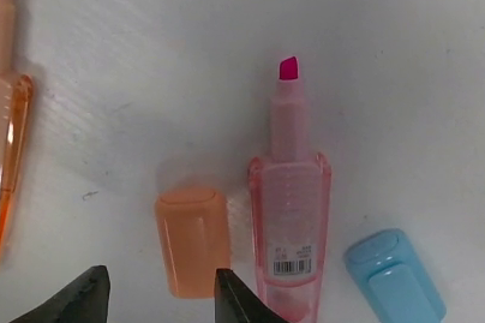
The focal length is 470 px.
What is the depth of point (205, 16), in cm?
13.8
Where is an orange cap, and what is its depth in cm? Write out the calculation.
Position in the image: (192, 215)
Opposite edges: (162, 246), (228, 239)
Apparent size = √((228 − 162)² + (246 − 239)²) = 66 px
Real size ≈ 2.3 cm
Distance from the camera = focal length × real size ÷ apparent size = 470 × 2.3 ÷ 66 = 16.4 cm
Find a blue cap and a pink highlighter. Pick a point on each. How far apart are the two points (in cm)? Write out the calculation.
Blue cap: at (384, 264), depth ≈ 16.5 cm
Pink highlighter: at (291, 180), depth ≈ 15.2 cm
Difference in the image plane ≈ 4.6 cm
Depth difference = 16.5 − 15.2 = 1.3 cm
Straight-line distance = √(difference in the image plane² + depth difference²) = √(4.6² + 1.3²) = 4.8 cm
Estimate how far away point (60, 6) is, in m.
0.140
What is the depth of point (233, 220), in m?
0.172
